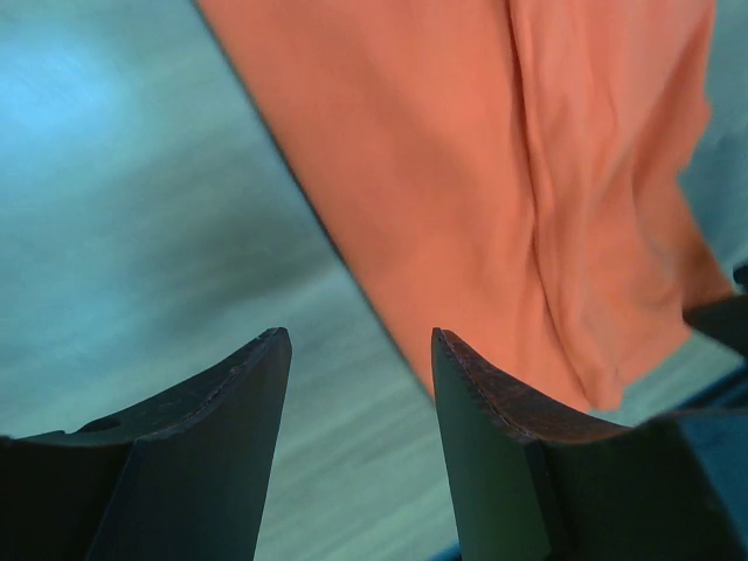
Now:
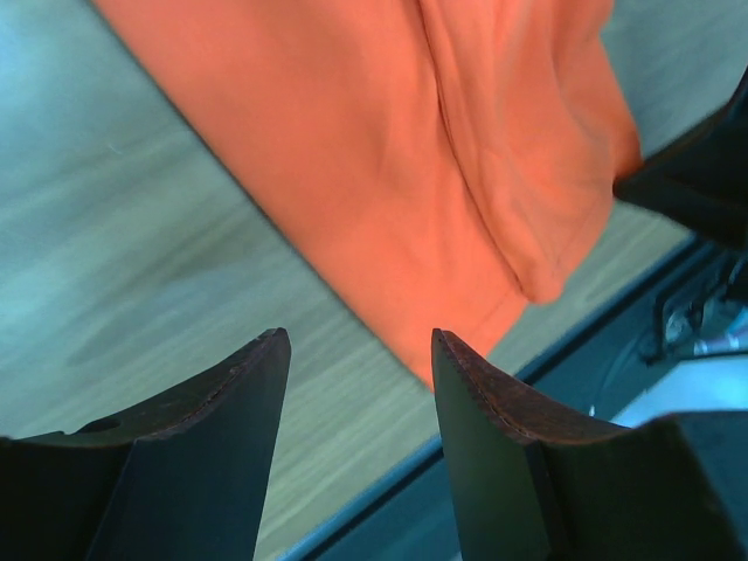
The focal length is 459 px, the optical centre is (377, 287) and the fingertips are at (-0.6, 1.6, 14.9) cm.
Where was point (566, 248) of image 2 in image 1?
[626, 359]
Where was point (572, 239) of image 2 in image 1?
[633, 353]
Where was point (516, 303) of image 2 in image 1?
[577, 405]
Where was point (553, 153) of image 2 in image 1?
[624, 276]
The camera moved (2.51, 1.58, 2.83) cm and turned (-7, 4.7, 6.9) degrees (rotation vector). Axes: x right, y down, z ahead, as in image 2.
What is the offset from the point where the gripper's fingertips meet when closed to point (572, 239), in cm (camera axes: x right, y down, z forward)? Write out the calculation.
Match in image 1: (633, 353)
Lens distortion: small
Corrected for the turn = (633, 353) rotated by (7, -4.7, -6.9) degrees = (587, 268)
Disparity in y = 268 - 239 = 29 px
Pixels from centre = 268 - 287 = -19 px
Depth = (focal length · move down - pixels from centre · move ahead) / disparity = (459 · 1.58 - (-19) · 2.83) / 29 = (725.22 - (-53.77)) / 29 = 778.99 / 29 = 26.9 cm
Right of the camera = (x - centre x) · depth / focal length = (572 - 377) · 26.9 / 459 = 11.4 cm
Down from the camera = (y - centre y) · depth / focal length = (239 - 287) · 26.9 / 459 = -2.8 cm
From the fingertips = (right, down, depth) - fingertips = (11.4, -2.8, 26.9) - (-0.6, 1.6, 14.9) = (12.0, -4.4, 12.0) cm
Between the fingers? no
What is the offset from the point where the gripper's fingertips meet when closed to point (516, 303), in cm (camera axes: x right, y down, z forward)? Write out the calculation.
Match in image 1: (577, 405)
Lens distortion: small, but the point shifts too little to triangulate reliably
Estimated depth ≈ 26.2 cm
Right of the camera = (x - centre x) · depth / focal length = (516 - 377) · 26.2 / 459 = 7.9 cm
Down from the camera = (y - centre y) · depth / focal length = (303 - 287) · 26.2 / 459 = 0.9 cm
From the fingertips = (right, down, depth) - fingertips = (7.9, 0.9, 26.2) - (-0.6, 1.6, 14.9) = (8.5, -0.7, 11.3) cm
Between the fingers? no
